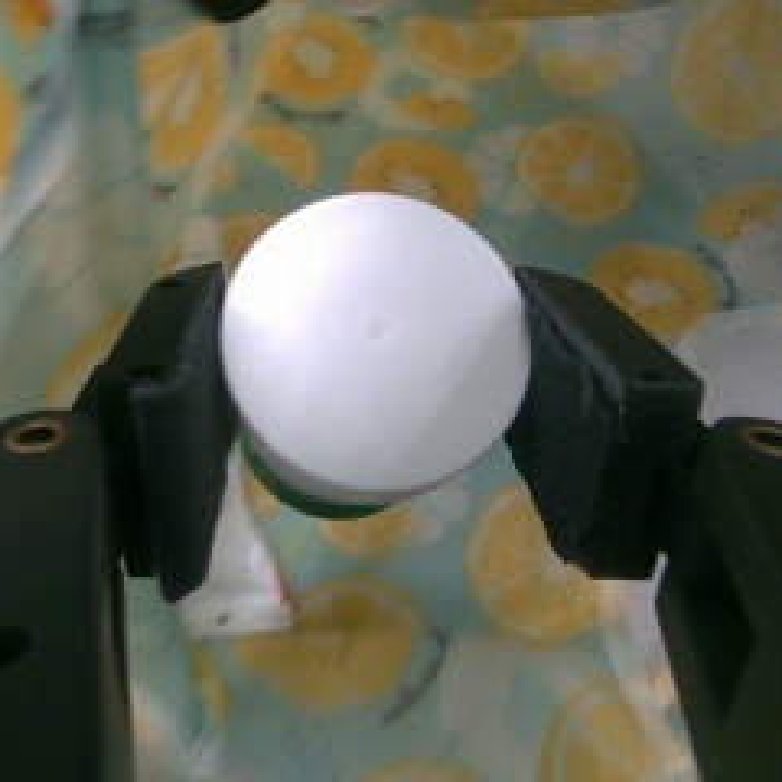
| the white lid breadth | 3.7 cm |
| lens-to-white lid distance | 8.3 cm |
